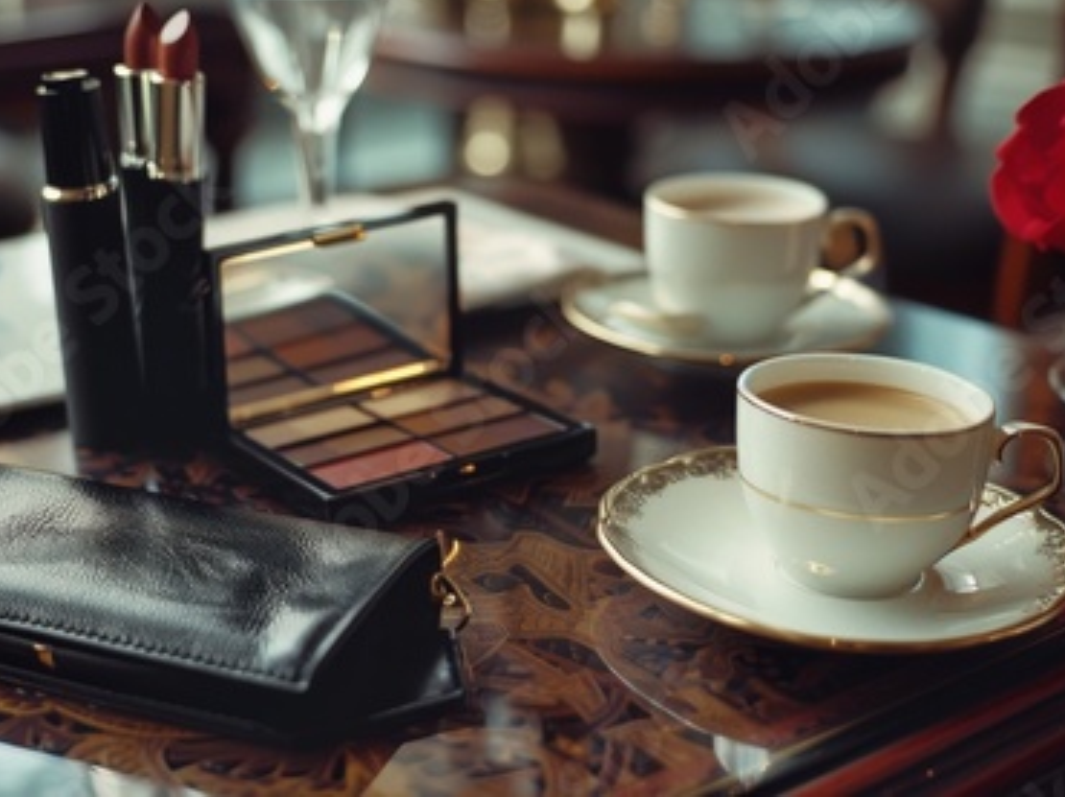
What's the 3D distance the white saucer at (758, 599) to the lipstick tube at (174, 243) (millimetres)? Close to 246 mm.
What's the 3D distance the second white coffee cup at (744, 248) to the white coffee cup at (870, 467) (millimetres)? Close to 222 mm.
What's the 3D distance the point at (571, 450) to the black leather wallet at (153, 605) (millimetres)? Close to 205 mm.
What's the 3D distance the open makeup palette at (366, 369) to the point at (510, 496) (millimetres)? Close to 98 mm.
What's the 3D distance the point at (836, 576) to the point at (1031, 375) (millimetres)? Close to 258 mm.
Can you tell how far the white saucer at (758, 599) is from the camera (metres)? Estimated at 0.758 m.
